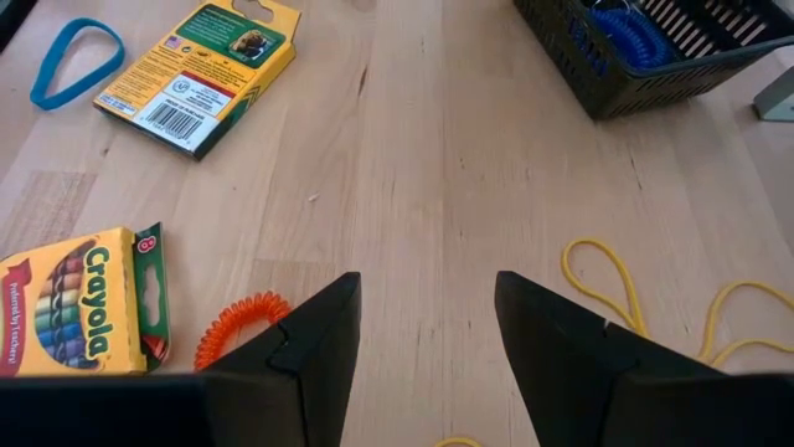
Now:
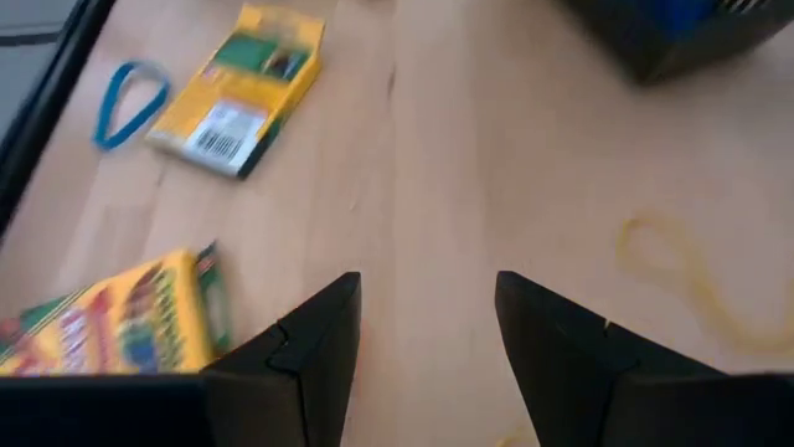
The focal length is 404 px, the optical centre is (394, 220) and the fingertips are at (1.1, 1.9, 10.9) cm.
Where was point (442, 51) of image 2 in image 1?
[416, 57]
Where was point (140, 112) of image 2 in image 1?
[90, 74]
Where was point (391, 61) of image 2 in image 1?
[364, 59]
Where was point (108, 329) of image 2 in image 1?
[24, 306]
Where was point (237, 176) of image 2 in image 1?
[192, 156]
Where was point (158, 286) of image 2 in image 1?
[88, 264]
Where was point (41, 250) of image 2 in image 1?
out of view
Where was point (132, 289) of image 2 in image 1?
[57, 265]
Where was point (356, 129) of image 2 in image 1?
[323, 123]
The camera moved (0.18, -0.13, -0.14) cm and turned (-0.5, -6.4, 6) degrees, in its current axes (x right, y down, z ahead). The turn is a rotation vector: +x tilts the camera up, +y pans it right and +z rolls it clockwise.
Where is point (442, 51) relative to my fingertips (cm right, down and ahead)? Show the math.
In image 1: (416, 57)
Lens distortion: small
With the camera's turn undone = (416, 57) rotated by (0.5, 6.4, -6) degrees = (444, 47)
Disparity in y = 47 - 51 = -4 px, too small to triangulate
Estimated depth ~ 26.2 cm
Right of the camera = (x - centre x) * depth / focal length = (442 - 394) * 26.2 / 404 = 3.1 cm
Down from the camera = (y - centre y) * depth / focal length = (51 - 220) * 26.2 / 404 = -11.0 cm
From the fingertips = (right, down, depth) - fingertips = (3.1, -11.0, 26.2) - (1.1, 1.9, 10.9) = (2.0, -12.9, 15.3) cm
Between the fingers? no
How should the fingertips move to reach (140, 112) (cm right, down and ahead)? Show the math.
In image 1: (90, 74)
Lens distortion: small
With the camera's turn undone = (90, 74) rotated by (0.5, 6.4, -6) degrees = (142, 109)
Disparity in y = 109 - 112 = -3 px, too small to triangulate
Estimated depth ~ 25.8 cm
Right of the camera ~ -16.4 cm
Down from the camera ~ -7.0 cm
From the fingertips = (right, down, depth) - fingertips = (-16.4, -7.0, 25.8) - (1.1, 1.9, 10.9) = (-17.5, -8.9, 14.9) cm
Between the fingers? no
